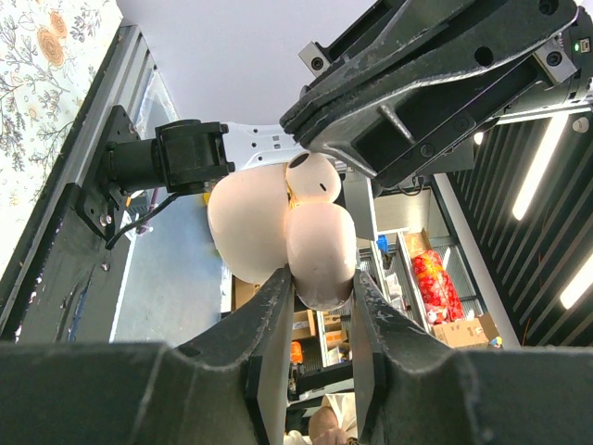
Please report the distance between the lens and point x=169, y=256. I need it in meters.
0.670m
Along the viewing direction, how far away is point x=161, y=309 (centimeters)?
60.4cm
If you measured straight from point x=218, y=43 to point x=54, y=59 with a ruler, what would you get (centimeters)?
34.4cm
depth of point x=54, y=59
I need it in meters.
0.453m
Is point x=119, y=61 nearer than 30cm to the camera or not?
no
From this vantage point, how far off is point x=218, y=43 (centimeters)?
73.8cm
